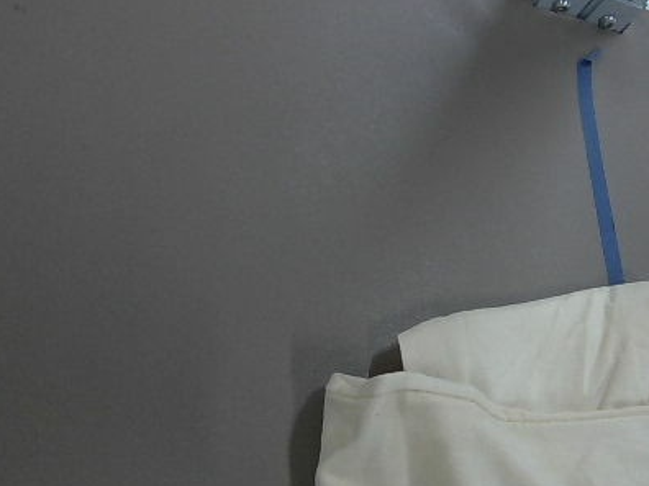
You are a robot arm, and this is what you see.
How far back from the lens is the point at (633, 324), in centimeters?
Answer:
about 32.7 cm
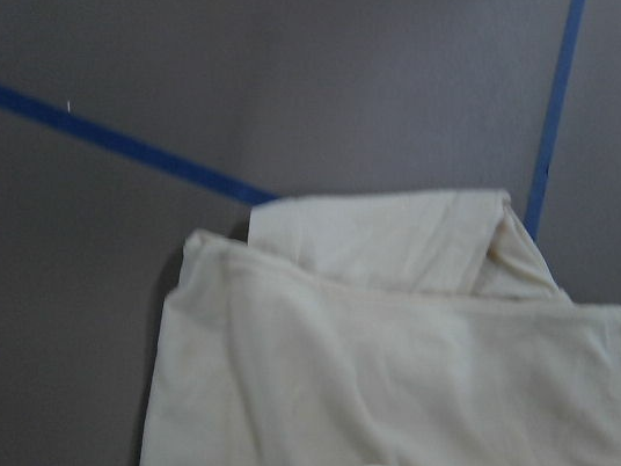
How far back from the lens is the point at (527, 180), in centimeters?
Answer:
about 32.5 cm
